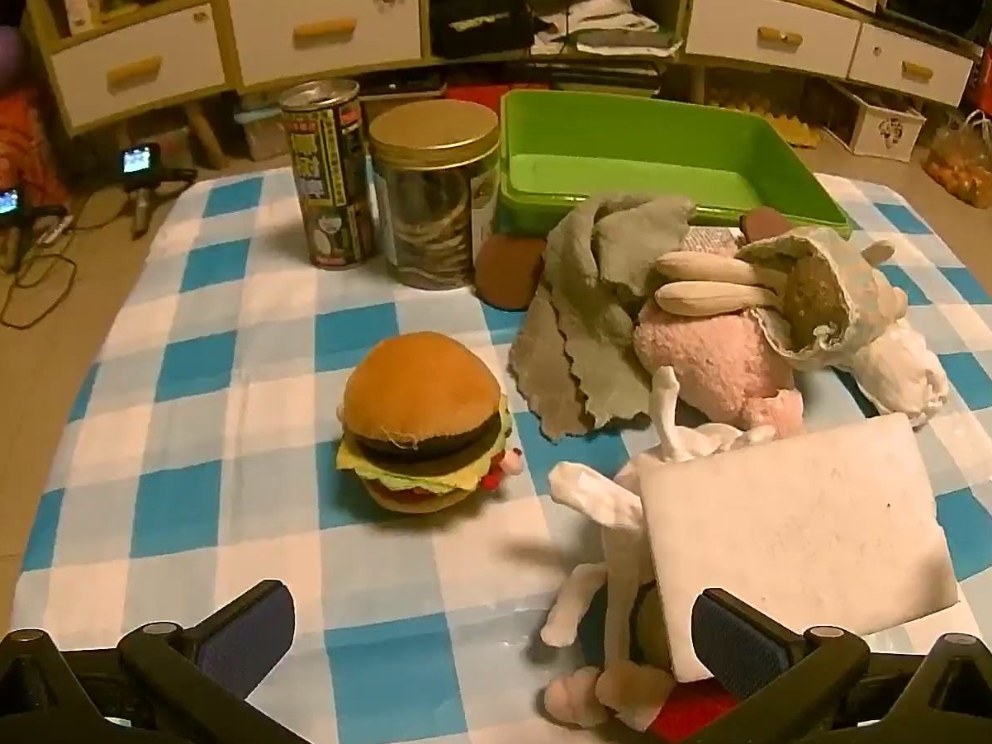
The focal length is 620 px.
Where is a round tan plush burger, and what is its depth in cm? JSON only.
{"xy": [426, 420], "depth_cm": 25.2}
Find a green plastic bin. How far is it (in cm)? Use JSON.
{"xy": [569, 144], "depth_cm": 51.2}
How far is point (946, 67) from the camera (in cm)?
106.8
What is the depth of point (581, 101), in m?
0.479
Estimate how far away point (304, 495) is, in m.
0.305
